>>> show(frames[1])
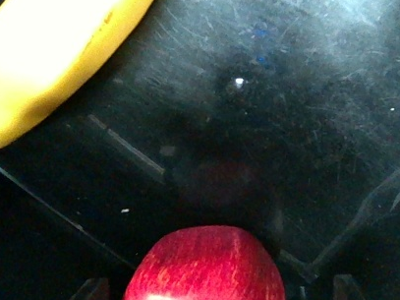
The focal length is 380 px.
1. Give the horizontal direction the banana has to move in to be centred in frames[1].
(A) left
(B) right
(B)
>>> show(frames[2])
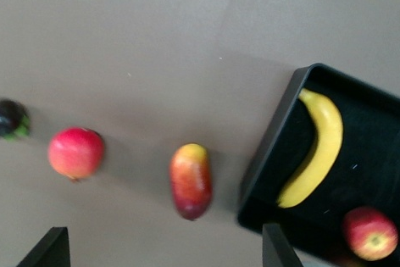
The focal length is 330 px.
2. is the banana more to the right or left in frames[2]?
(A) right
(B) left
(A)
